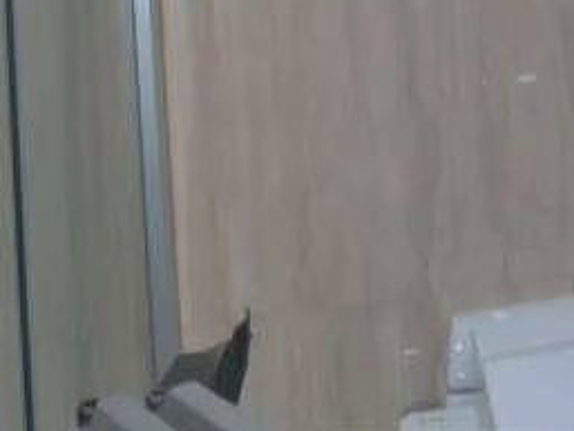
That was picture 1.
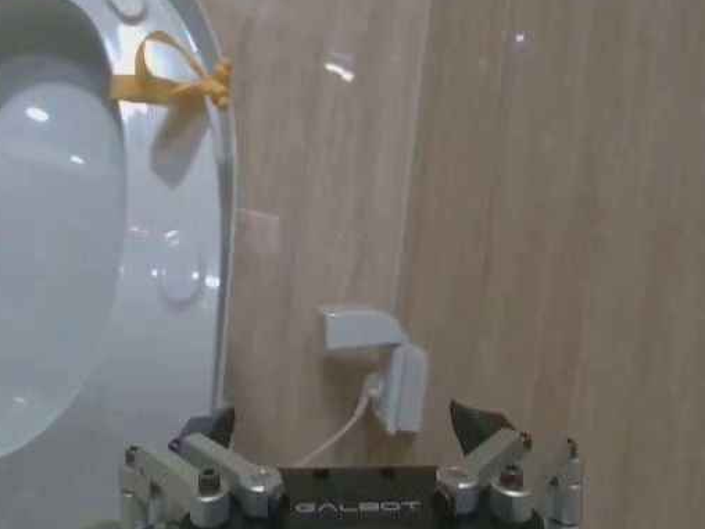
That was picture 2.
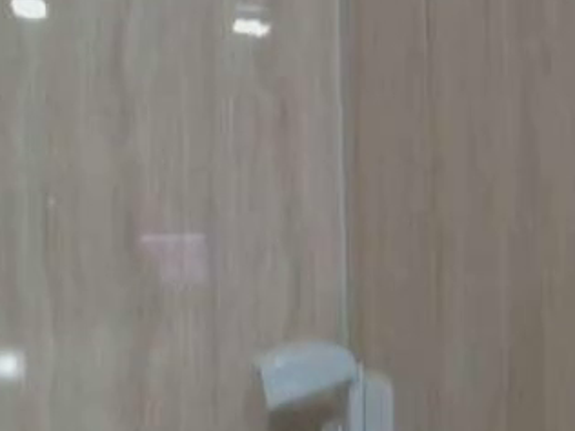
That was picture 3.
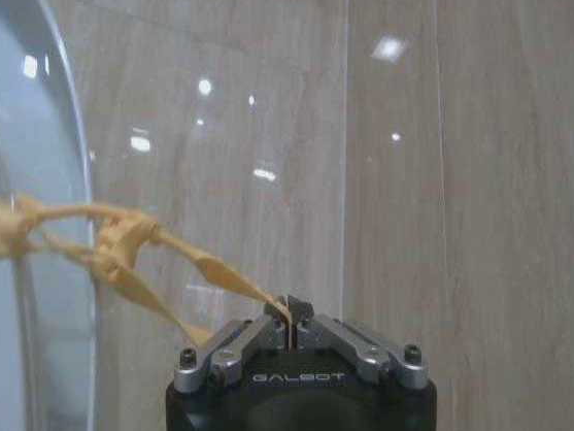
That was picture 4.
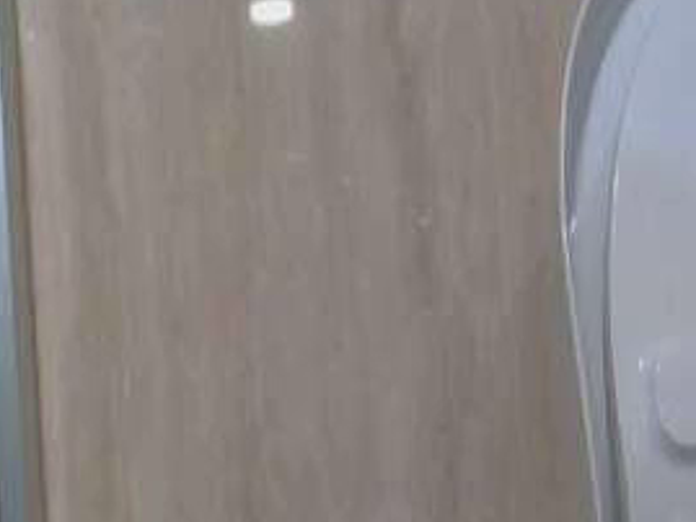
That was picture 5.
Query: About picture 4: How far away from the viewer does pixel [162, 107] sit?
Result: From where the picture was taken, pixel [162, 107] is about 564 millimetres away.
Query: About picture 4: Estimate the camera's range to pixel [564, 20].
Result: In camera coordinates, pixel [564, 20] has a depth of 289 millimetres.
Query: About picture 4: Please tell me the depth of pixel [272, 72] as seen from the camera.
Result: The distance from the camera to pixel [272, 72] comes out to 653 millimetres.
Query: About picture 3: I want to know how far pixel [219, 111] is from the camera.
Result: The distance from the camera to pixel [219, 111] is 785 millimetres.
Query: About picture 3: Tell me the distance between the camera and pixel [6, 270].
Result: Pixel [6, 270] appears at a camera distance of 698 millimetres.
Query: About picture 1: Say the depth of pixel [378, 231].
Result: The range from the camera to pixel [378, 231] is 1008 millimetres.
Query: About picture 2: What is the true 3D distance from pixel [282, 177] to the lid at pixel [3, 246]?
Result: The direct distance between pixel [282, 177] and the lid at pixel [3, 246] works out to 409 millimetres.
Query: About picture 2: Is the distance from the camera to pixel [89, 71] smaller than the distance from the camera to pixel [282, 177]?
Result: Yes
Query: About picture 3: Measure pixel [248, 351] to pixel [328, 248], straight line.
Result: A string stretched from pixel [248, 351] to pixel [328, 248] would measure 152 millimetres.
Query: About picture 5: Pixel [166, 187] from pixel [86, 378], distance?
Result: The Euclidean distance from pixel [166, 187] to pixel [86, 378] measures 142 millimetres.
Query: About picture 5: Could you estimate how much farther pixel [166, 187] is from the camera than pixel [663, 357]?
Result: Behind pixel [663, 357], at a greater camera distance, sits pixel [166, 187], by 320 millimetres.
